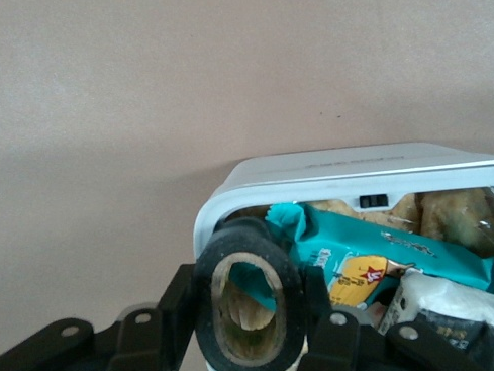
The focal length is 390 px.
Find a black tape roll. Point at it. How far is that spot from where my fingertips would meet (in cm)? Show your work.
Where the fingertips would meet: pixel (250, 304), depth ≈ 16.4 cm
Black tape roll: pixel (250, 356), depth ≈ 14.2 cm
Ahead = object depth - fingertip depth = 14.2 - 16.4 = -2.2 cm
Right of the fingertips ≈ 0.1 cm
Down from the fingertips ≈ 1.1 cm
Straight-line distance = √(ahead² + right² + down²) = √((-2.2)² + 0.1² + 1.1²) = 2.5 cm
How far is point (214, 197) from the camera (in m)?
0.156
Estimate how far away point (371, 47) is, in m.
0.260
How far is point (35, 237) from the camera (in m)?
0.280
